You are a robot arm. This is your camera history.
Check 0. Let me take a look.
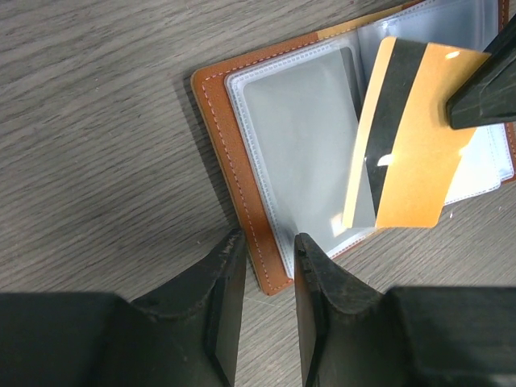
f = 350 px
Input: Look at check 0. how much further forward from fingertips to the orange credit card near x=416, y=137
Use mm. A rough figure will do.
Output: 38 millimetres
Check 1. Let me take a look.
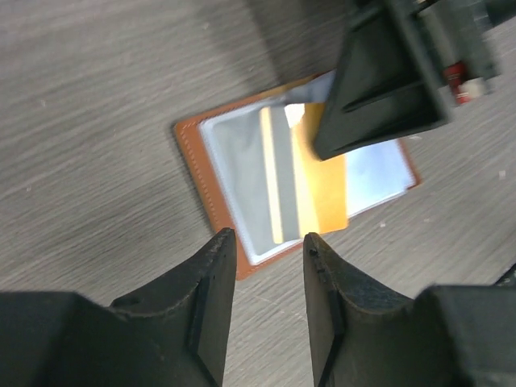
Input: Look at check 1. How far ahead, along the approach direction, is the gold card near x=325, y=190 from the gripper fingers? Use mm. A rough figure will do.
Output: 67 millimetres
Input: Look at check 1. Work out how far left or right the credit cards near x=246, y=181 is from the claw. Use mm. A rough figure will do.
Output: left: 13 millimetres
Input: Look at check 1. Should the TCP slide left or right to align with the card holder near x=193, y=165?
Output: left
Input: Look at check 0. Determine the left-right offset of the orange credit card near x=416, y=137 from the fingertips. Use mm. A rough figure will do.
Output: right: 66 millimetres
